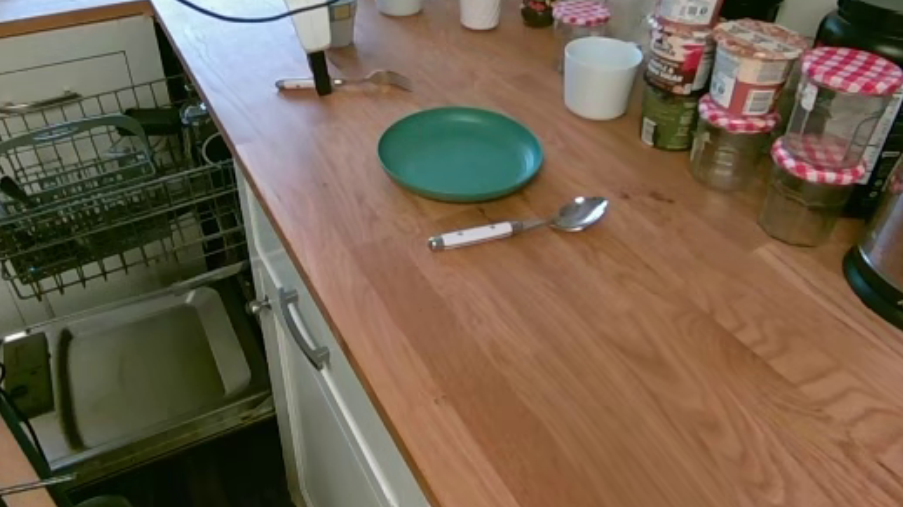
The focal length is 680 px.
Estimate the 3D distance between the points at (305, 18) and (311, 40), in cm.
2.9
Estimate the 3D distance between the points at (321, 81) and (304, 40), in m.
0.104
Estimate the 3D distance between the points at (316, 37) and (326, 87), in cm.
11.7
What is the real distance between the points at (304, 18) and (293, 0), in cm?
2.4
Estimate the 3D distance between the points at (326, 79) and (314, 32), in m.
0.109
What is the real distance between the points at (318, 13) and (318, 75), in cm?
11.9
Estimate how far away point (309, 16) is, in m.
0.819
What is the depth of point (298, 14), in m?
0.816
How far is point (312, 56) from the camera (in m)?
0.896
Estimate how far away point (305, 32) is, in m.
0.827
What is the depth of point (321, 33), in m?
0.832
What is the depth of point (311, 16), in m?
0.820
